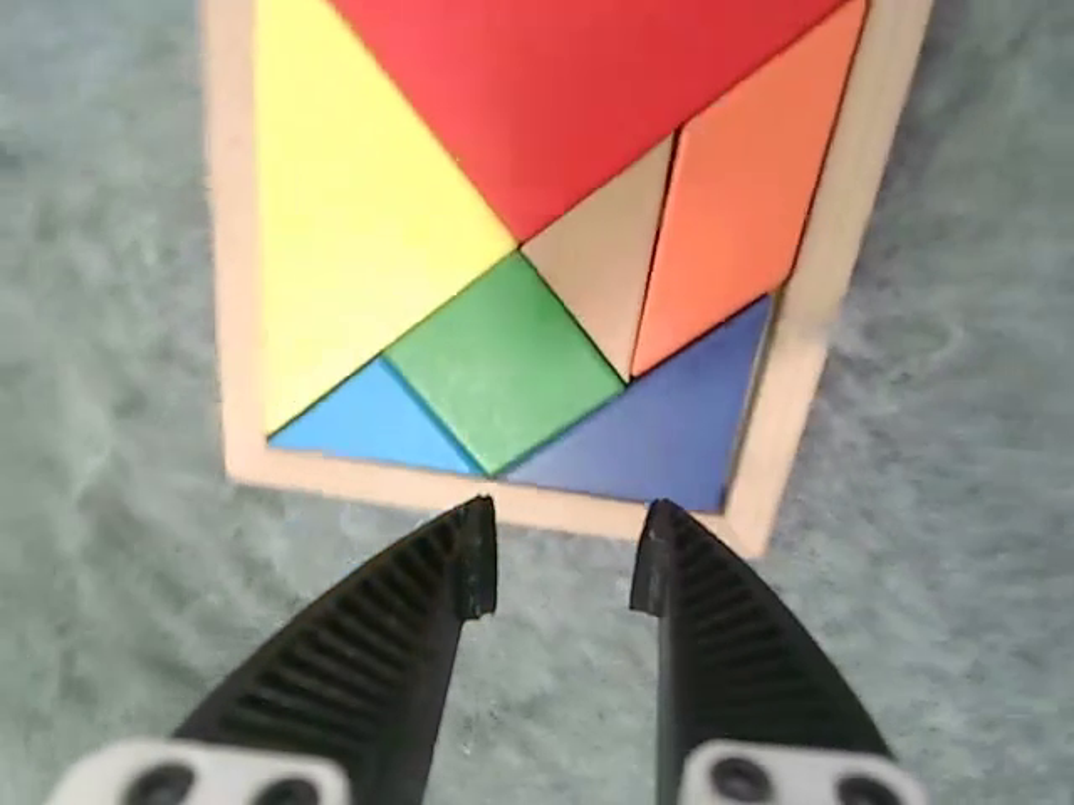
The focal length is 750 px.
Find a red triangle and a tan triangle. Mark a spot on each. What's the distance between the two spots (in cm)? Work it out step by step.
Red triangle: pixel (571, 103), depth ≈ 14.0 cm
Tan triangle: pixel (606, 262), depth ≈ 15.2 cm
Difference in the image plane ≈ 2.8 cm
Depth difference = 15.2 - 14.0 = 1.2 cm
Total distance = sqrt(difference in the image plane^2 + depth difference^2) = sqrt(2.8^2 + 1.2^2) = 3.0 cm
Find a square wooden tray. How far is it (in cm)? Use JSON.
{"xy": [821, 334], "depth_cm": 15.4}
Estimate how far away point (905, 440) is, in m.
0.169
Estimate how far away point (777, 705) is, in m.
0.086
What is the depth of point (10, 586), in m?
0.206
